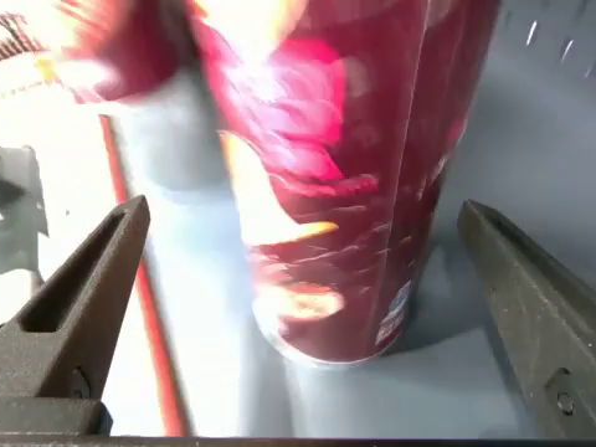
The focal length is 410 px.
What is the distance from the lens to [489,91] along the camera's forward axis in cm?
28.7

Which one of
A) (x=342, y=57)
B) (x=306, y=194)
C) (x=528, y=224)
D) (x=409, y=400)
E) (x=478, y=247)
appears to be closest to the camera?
(x=342, y=57)

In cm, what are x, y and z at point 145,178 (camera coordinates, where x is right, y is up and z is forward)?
(-9.5, 2.8, 24.9)

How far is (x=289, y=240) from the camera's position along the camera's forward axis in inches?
4.08

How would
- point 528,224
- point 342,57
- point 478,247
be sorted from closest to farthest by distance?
point 342,57
point 478,247
point 528,224

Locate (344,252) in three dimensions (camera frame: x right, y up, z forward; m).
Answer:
(0.011, -0.007, 0.104)

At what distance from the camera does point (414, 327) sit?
0.608 feet

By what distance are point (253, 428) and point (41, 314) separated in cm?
11.1

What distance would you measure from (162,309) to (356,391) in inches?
3.86

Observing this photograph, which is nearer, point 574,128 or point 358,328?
point 358,328

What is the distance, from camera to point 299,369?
6.90 inches

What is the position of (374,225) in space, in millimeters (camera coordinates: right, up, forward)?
(18, 0, 97)

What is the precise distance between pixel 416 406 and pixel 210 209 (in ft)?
0.471

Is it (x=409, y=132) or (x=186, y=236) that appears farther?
(x=186, y=236)

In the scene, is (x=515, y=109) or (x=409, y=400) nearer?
(x=409, y=400)

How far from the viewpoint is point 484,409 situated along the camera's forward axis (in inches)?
6.43

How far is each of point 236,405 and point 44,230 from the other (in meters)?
0.326

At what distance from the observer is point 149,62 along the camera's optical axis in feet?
0.581

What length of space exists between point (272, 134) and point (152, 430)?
148mm

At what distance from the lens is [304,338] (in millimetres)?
144

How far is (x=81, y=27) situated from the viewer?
157mm

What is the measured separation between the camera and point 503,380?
170mm

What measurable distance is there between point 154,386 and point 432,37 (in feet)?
0.563
